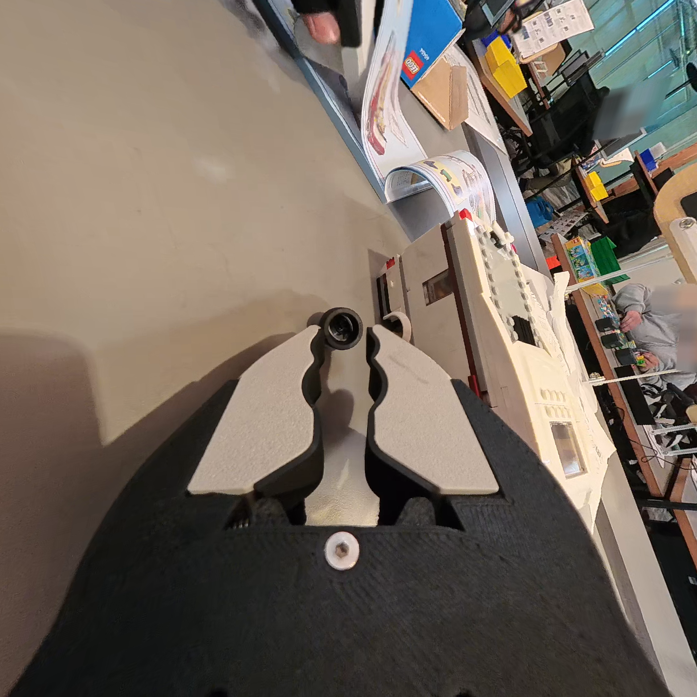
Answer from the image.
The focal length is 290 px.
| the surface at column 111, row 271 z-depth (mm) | 117 |
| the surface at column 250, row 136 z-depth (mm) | 184 |
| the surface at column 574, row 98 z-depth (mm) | 2885 |
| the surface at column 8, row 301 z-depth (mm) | 97 |
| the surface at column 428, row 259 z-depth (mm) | 167 |
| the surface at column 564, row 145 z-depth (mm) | 3035 |
